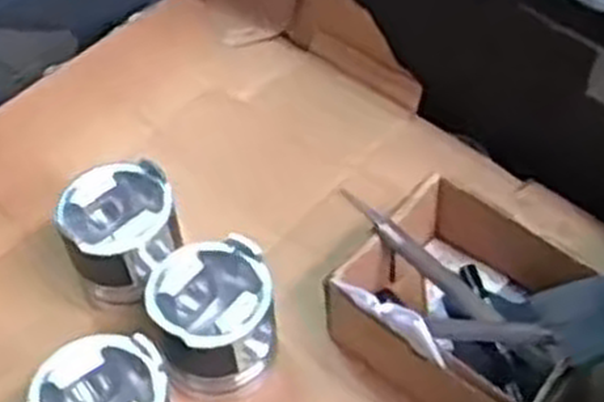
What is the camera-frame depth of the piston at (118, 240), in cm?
86.1
